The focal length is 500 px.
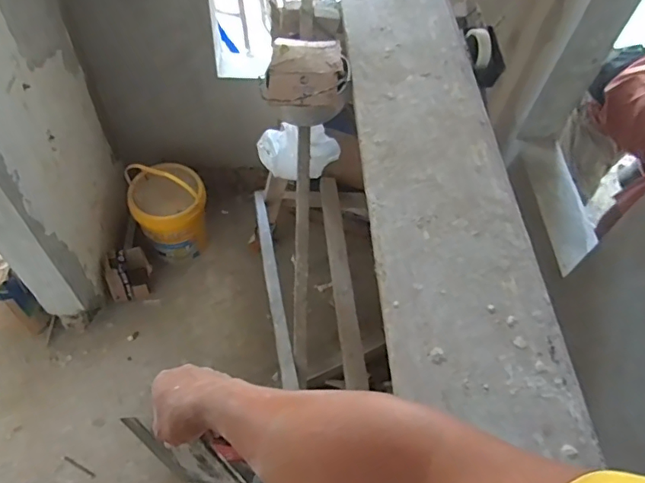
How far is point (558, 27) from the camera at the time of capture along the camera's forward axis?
175.8 cm

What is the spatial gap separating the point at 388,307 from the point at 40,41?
1458 millimetres

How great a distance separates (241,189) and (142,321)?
0.833 m

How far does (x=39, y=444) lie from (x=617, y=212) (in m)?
2.281

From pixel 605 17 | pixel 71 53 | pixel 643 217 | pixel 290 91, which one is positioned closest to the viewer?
pixel 290 91

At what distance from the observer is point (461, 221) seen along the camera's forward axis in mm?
923

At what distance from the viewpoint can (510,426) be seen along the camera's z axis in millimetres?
721

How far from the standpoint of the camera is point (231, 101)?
2203mm

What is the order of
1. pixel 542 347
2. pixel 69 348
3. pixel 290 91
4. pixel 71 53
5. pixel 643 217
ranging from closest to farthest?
1. pixel 542 347
2. pixel 290 91
3. pixel 643 217
4. pixel 71 53
5. pixel 69 348

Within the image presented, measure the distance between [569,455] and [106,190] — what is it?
203.9 centimetres

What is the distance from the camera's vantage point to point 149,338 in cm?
215.4

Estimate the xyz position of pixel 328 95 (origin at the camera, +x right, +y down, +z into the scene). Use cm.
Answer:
(1.1, -31.3, 109.5)

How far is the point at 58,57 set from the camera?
5.638 ft

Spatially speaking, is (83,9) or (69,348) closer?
(83,9)

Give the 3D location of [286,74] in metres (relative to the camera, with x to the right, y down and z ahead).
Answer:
(-0.082, -0.370, 1.127)

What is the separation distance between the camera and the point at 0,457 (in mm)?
1847

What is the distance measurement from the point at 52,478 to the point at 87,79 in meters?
1.536

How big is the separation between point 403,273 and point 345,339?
35.09 inches

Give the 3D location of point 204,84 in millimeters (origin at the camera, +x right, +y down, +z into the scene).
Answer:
(-501, -660, 2116)

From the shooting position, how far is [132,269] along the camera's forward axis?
214.0 centimetres

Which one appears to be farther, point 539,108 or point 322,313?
point 322,313

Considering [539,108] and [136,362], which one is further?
[136,362]

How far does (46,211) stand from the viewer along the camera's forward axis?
1.615 m
